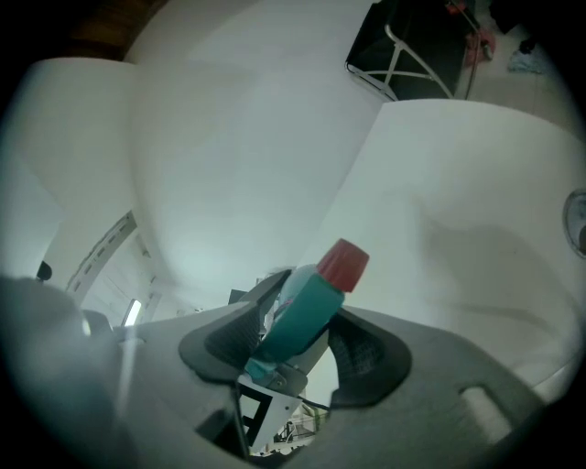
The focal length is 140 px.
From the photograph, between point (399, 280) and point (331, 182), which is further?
point (331, 182)

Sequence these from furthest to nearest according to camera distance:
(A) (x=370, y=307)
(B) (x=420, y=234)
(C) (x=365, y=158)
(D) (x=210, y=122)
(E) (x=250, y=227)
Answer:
1. (E) (x=250, y=227)
2. (D) (x=210, y=122)
3. (C) (x=365, y=158)
4. (A) (x=370, y=307)
5. (B) (x=420, y=234)

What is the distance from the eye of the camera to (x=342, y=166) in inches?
40.85

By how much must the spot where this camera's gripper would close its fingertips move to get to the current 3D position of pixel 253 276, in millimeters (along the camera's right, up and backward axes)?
(-595, -595, -1873)

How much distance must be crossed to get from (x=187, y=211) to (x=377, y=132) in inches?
64.75

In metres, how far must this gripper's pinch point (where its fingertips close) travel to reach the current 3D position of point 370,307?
0.25

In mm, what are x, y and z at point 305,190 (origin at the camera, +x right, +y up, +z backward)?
(104, 373, -1171)

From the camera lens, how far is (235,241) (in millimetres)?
1521

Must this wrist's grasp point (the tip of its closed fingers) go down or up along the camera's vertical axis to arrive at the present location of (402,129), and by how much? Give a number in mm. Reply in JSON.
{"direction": "up", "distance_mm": 317}

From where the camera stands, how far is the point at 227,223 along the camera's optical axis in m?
1.36

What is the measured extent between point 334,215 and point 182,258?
2.21m

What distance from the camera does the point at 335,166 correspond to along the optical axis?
1040mm

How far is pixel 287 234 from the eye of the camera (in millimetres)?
1490

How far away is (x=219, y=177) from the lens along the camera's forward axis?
1.05m

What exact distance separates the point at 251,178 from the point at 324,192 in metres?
0.64

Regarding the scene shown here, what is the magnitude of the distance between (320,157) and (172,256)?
235.5cm

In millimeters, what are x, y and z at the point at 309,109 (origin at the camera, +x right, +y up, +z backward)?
(115, 857, -768)

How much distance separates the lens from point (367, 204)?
35.3 cm

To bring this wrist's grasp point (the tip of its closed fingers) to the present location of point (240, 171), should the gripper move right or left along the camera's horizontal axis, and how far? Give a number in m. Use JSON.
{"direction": "left", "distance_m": 0.427}

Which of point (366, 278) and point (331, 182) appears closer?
point (366, 278)

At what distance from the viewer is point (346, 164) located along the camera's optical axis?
102.9 cm

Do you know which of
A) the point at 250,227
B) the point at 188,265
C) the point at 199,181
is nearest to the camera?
the point at 199,181

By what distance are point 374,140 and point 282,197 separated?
924 mm

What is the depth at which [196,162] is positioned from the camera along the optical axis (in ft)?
3.11

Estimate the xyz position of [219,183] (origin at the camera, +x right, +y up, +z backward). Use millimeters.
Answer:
(-646, 430, -1087)

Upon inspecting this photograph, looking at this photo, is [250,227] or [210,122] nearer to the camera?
[210,122]

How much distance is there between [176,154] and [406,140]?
1.49m
